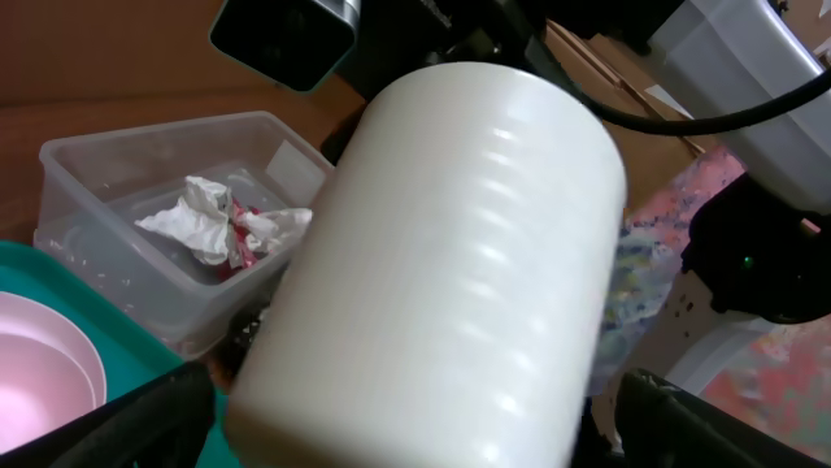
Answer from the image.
Operator: What lateral offset do the fingertips have to make up to be aligned with the teal tray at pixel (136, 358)? Give it in cm. Count right as positive.
Robot: -24.1
Operator: Determine if the end effector, advanced 8 cm along its pointing direction, would still be short of the teal tray. (Y/N)
Robot: Y
